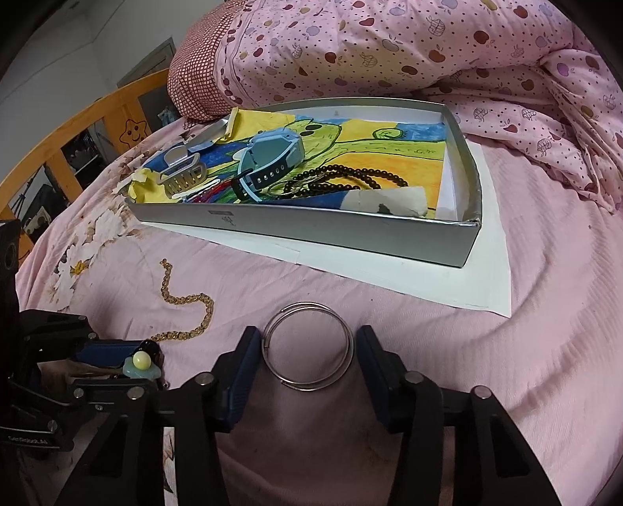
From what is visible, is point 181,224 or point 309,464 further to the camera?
point 181,224

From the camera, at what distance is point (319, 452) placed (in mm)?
76

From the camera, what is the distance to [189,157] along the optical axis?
0.259 metres

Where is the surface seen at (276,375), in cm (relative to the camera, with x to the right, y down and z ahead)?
(-1.7, 5.8, 10.4)

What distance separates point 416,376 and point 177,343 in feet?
0.433

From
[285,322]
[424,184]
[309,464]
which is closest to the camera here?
[309,464]

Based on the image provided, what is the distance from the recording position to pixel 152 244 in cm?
20.4

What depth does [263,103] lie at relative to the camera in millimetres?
396

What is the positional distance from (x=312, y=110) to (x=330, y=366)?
1.136ft

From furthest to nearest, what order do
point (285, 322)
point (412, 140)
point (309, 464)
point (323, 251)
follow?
point (412, 140) → point (323, 251) → point (285, 322) → point (309, 464)

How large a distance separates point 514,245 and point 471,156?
0.073 m

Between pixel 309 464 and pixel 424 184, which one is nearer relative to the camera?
pixel 309 464

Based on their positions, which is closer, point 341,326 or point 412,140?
point 341,326

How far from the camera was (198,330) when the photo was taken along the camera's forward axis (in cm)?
13.0

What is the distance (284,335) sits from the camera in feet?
0.392

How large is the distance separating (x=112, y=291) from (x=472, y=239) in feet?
0.914

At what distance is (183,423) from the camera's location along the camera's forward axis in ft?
0.162

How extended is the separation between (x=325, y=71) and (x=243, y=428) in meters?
0.395

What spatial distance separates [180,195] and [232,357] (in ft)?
0.786

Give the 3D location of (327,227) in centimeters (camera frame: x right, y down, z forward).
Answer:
(0.9, -1.5, 14.1)

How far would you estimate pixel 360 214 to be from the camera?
12.1 cm

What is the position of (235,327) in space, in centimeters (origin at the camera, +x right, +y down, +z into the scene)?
(-4.3, 4.2, 12.7)

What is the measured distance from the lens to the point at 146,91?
456 mm
